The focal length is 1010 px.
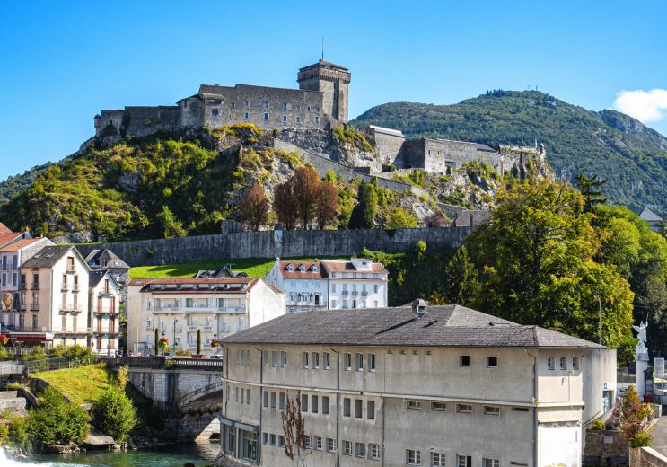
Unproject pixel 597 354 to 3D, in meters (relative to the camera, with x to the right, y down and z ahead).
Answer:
(12.39, 5.67, 47.38)

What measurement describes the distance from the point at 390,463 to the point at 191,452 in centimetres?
2678

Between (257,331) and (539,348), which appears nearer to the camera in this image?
(539,348)

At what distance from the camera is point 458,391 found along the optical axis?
4172cm

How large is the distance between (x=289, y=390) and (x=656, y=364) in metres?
25.9

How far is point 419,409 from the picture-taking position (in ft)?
142

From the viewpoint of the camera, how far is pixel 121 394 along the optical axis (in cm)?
6988

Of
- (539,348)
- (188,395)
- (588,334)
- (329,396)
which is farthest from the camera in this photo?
(188,395)

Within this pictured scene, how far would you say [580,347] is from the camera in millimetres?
41156

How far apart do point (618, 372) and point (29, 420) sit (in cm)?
3654

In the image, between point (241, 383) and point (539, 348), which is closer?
point (539, 348)

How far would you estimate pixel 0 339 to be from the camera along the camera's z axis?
78625 mm

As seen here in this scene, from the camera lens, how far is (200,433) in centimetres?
7494

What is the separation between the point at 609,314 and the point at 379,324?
18.7 m

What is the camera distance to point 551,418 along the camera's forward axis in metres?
40.1

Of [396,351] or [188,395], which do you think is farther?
[188,395]

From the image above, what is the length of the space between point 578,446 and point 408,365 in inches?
311

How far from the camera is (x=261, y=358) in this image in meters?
54.4

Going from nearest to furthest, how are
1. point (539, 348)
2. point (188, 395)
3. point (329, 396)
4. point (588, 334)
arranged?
point (539, 348), point (329, 396), point (588, 334), point (188, 395)

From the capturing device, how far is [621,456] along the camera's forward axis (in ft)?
142

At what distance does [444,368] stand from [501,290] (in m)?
20.0

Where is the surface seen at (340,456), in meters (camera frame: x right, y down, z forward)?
(0.33, 10.40, 47.06)

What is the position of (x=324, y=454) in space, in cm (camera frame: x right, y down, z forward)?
(-43, 1055, 4812)
